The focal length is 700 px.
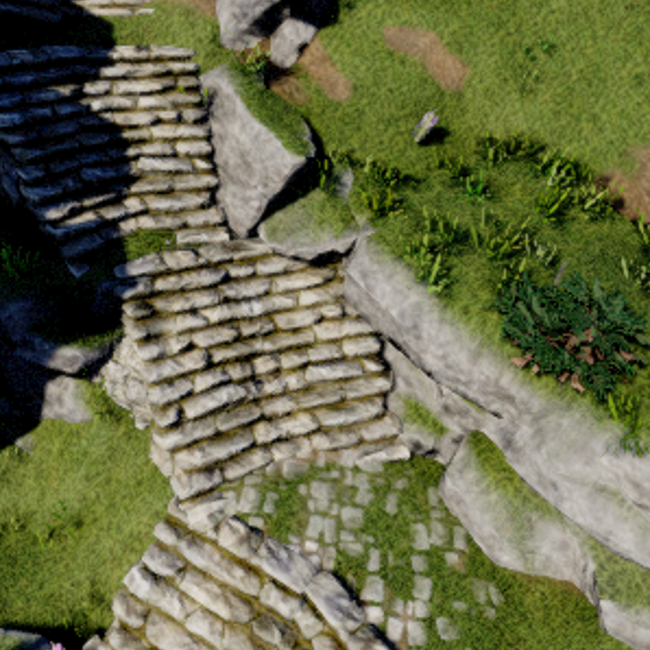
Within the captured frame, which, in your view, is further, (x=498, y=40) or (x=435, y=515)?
(x=498, y=40)

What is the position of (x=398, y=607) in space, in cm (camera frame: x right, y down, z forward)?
(93, 355, 985)

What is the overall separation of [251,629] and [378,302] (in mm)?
4713

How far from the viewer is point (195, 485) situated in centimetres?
1036

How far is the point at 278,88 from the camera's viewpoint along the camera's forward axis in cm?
1266

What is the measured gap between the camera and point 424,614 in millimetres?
9858

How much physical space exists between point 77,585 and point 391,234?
687 cm

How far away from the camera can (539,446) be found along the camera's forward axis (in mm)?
9812

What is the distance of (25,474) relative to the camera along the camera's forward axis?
456 inches

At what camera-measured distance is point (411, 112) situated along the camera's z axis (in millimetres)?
13144

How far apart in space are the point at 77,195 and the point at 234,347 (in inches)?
140

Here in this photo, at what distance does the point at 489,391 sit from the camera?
10.3m

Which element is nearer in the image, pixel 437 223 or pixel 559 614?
pixel 559 614

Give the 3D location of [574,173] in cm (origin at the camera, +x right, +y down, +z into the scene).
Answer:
(473, -293, 1299)

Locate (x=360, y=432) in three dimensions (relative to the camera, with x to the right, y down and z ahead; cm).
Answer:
(55, 161, 1152)

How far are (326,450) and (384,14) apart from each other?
8482mm

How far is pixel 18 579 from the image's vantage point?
10.6 metres

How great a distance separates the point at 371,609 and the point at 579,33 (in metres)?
11.5

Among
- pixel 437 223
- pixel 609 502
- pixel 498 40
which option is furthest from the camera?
pixel 498 40

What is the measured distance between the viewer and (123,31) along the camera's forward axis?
12.3 meters

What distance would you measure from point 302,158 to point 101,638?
24.0 feet

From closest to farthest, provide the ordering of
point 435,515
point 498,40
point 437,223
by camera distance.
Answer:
point 435,515, point 437,223, point 498,40

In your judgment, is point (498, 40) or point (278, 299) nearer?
point (278, 299)
